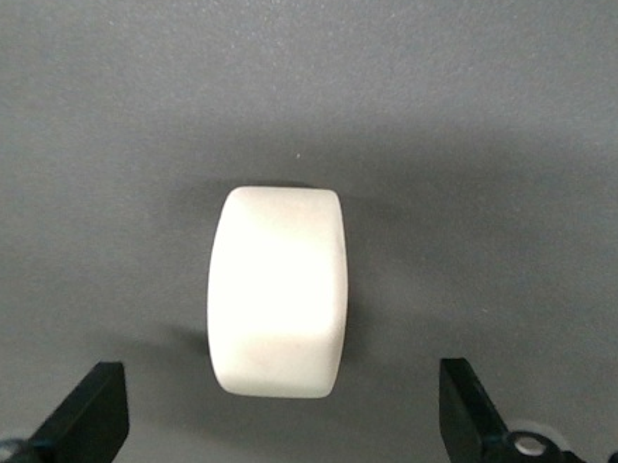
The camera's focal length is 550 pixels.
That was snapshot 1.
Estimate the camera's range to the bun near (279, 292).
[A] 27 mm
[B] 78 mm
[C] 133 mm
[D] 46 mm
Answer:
C
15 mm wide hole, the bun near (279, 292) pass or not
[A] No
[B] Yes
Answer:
A
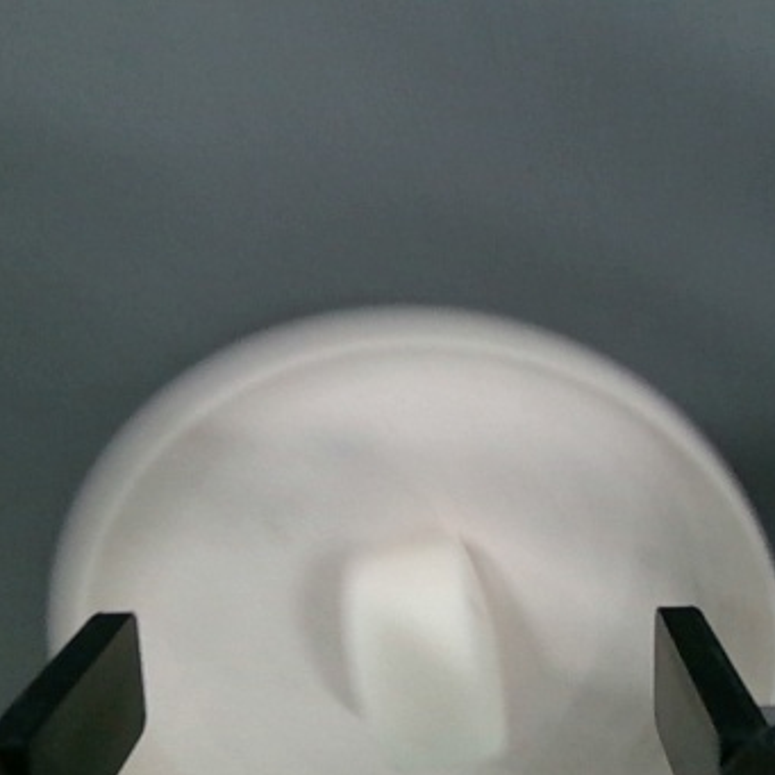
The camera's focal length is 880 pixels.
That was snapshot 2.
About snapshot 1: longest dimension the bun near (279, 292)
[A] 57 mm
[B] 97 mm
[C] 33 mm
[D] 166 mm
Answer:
A
